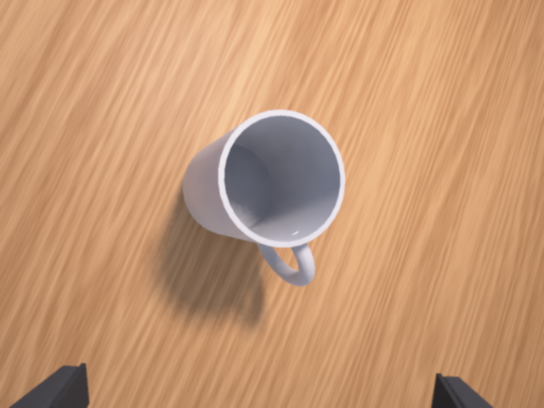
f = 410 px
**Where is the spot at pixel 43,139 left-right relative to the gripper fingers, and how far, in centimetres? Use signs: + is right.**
-14.9

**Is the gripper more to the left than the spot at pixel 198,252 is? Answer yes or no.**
no

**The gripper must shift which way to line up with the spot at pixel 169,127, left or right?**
left

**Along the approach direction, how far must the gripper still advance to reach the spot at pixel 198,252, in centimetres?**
20.5

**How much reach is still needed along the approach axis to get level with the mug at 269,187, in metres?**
0.234

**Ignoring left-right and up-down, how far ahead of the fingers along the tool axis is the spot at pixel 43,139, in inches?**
7.4

